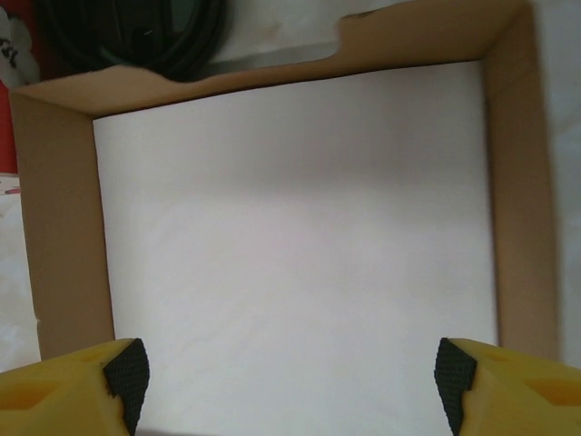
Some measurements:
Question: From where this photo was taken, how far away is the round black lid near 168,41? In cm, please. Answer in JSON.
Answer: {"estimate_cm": 18.1}

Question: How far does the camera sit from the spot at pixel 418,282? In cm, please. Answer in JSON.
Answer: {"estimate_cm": 18.1}

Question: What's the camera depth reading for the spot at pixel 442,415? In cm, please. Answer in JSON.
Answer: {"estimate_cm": 18.3}

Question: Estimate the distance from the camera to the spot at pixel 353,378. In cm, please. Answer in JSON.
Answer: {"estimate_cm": 19.1}

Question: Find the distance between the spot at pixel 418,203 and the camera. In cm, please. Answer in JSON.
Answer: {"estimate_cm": 17.8}

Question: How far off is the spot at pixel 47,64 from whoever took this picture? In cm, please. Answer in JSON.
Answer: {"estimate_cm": 17.8}

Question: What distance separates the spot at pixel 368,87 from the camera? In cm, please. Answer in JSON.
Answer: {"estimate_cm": 17.8}

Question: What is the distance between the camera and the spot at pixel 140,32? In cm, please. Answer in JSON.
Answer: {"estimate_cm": 18.2}

